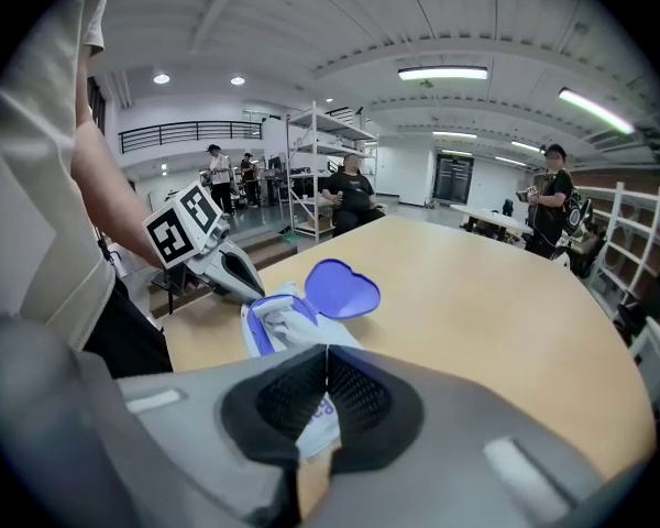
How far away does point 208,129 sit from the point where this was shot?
4973 millimeters.
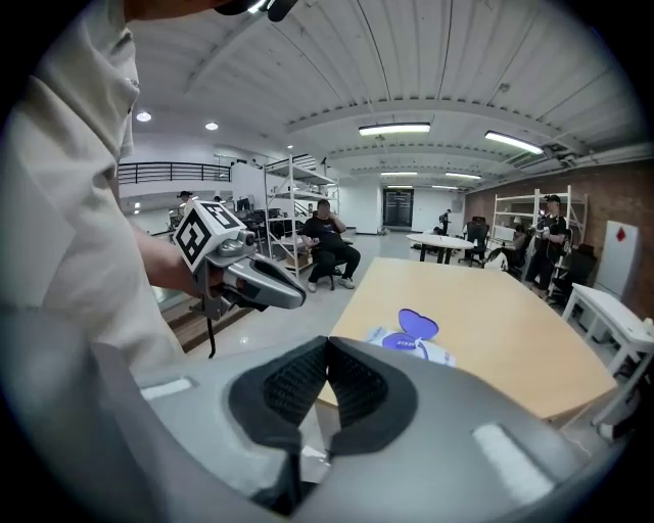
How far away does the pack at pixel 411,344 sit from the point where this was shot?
291 millimeters.
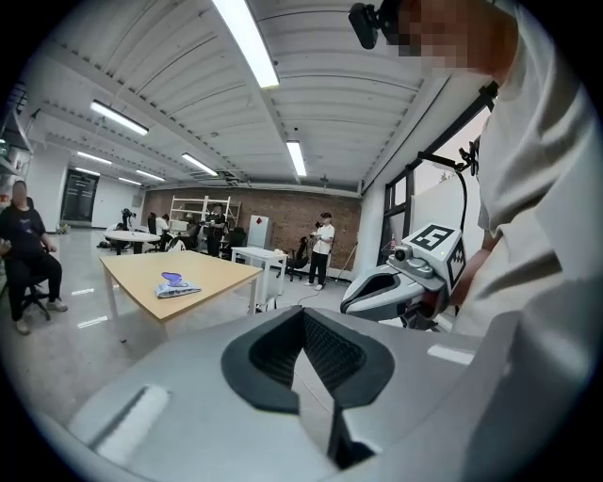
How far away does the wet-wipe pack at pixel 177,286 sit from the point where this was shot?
551 millimeters.
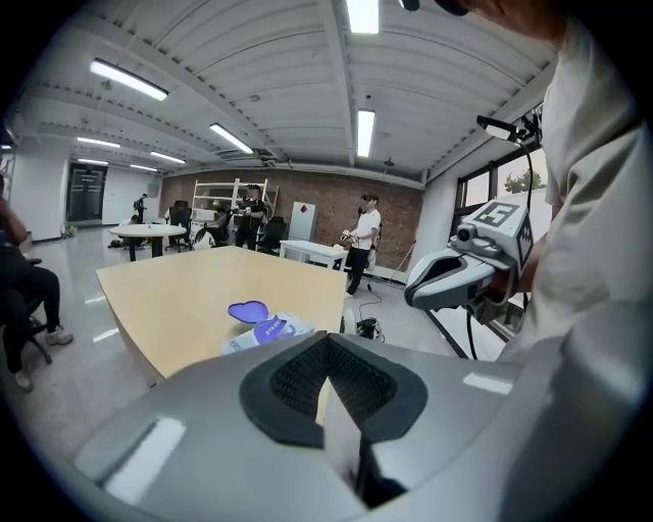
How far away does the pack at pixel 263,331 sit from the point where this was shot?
303 millimeters.
